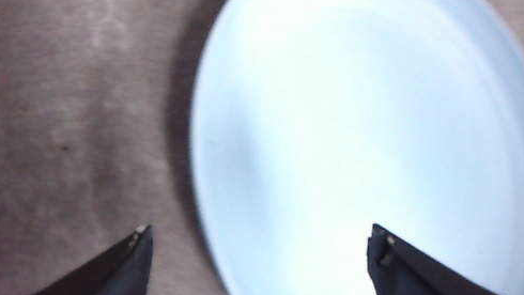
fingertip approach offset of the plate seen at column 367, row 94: 11.1 cm
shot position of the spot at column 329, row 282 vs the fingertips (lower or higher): lower
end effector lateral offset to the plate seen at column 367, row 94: 5.1 cm to the right
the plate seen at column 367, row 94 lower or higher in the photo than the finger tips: higher
